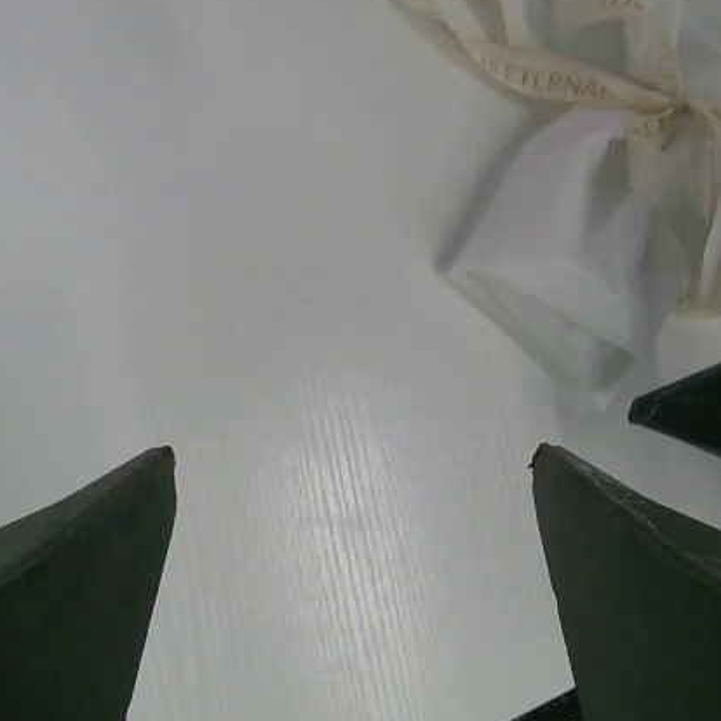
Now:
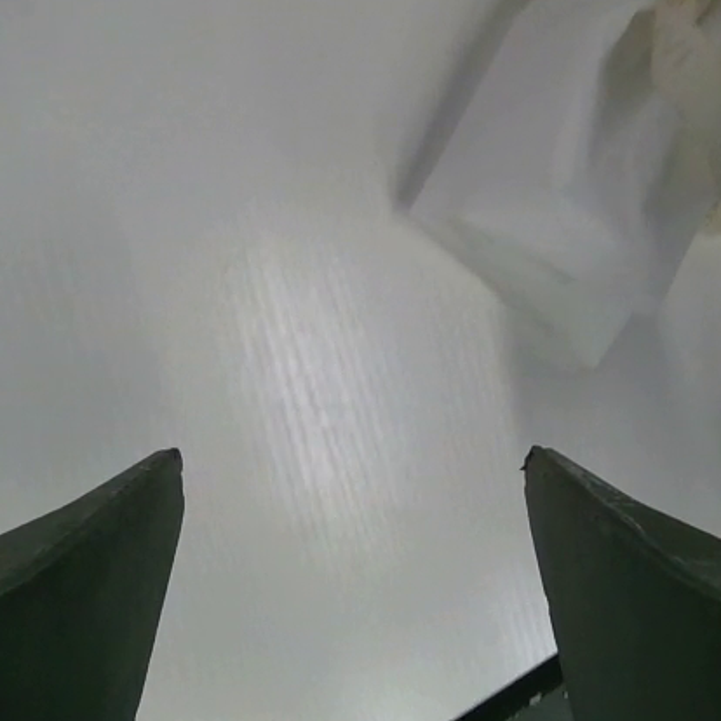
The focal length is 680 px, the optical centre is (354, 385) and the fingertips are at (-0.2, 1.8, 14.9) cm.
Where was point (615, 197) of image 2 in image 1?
[607, 265]
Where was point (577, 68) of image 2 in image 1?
[572, 176]
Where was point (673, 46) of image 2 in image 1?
[642, 161]
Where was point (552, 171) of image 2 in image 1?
[558, 242]
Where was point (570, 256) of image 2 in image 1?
[574, 304]
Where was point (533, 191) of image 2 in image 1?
[543, 253]
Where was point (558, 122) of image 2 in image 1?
[559, 208]
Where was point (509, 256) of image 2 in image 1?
[526, 308]
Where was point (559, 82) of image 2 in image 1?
[559, 183]
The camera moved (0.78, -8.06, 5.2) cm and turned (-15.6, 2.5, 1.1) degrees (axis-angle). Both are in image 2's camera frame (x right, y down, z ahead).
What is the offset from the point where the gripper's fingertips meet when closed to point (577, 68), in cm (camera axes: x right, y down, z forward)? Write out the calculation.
Same point in image 1: (572, 176)
Lens distortion: small
Without the rotation = (572, 176) rotated by (15.6, -2.5, -1.1) degrees = (560, -51)
Disparity in y = -51 - 68 = -119 px
Pixels from centre = -51 - 385 = -436 px
Depth = (focal length * move down - pixels from centre * move ahead) / disparity = (680 * (-8.06) - (-436) * 5.2) / (-119) = (-5480.8 - (-2267.2)) / (-119) = -3213.6 / (-119) = 27.0 cm
Right of the camera: about 9.0 cm
Down from the camera: about -12.8 cm
From the fingertips = (right, down, depth) - fingertips = (9.0, -12.8, 27.0) - (-0.2, 1.8, 14.9) = (9.2, -14.6, 12.1) cm
If I closed now, would that point be between the fingertips? no
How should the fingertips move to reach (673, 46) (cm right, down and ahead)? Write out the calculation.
Same point in image 1: (642, 161)
Lens distortion: small
Without the rotation = (642, 161) rotated by (15.6, -2.5, -1.1) degrees = (639, -70)
Disparity in y = -70 - 46 = -116 px
Pixels from centre = -70 - 385 = -455 px
Depth = (focal length * move down - pixels from centre * move ahead) / disparity = (680 * (-8.06) - (-455) * 5.2) / (-116) = (-5480.8 - (-2366)) / (-116) = -3114.8 / (-116) = 26.9 cm
Right of the camera: about 12.9 cm
Down from the camera: about -13.8 cm
From the fingertips = (right, down, depth) - fingertips = (12.9, -13.8, 26.9) - (-0.2, 1.8, 14.9) = (13.1, -15.6, 12.0) cm
If I closed now, would that point be between the fingertips? no
